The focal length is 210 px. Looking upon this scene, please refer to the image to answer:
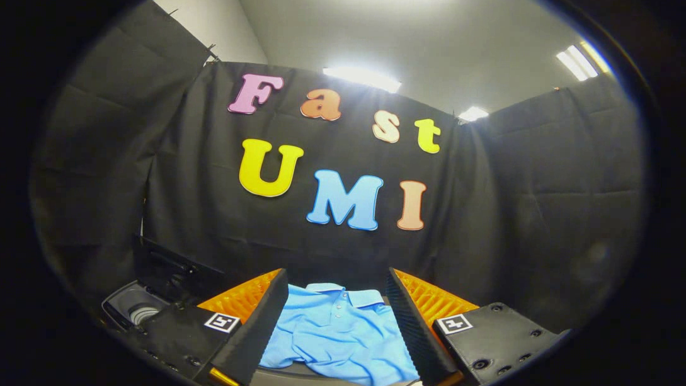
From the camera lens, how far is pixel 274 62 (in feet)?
7.497

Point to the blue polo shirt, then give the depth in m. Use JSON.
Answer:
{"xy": [338, 334], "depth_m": 0.273}

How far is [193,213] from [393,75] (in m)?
2.971

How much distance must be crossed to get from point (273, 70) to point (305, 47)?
1590 mm

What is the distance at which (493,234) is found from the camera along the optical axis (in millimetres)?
739

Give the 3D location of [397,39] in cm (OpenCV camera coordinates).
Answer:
(64.0, -207.0, 169.5)

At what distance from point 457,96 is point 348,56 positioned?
70.43 inches

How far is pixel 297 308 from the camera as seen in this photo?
32.8 centimetres

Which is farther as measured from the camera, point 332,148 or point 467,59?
point 467,59

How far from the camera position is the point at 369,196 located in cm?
105.7

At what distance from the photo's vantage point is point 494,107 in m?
2.456

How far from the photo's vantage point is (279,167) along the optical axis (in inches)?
40.41

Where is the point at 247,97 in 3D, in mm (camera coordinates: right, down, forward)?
(-563, -641, 994)

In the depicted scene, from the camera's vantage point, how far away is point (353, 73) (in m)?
2.425

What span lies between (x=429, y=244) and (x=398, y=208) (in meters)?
0.305

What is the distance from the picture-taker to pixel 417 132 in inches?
45.80

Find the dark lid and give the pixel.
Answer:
(171, 271)

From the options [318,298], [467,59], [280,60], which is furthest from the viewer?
[280,60]

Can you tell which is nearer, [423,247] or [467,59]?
[423,247]
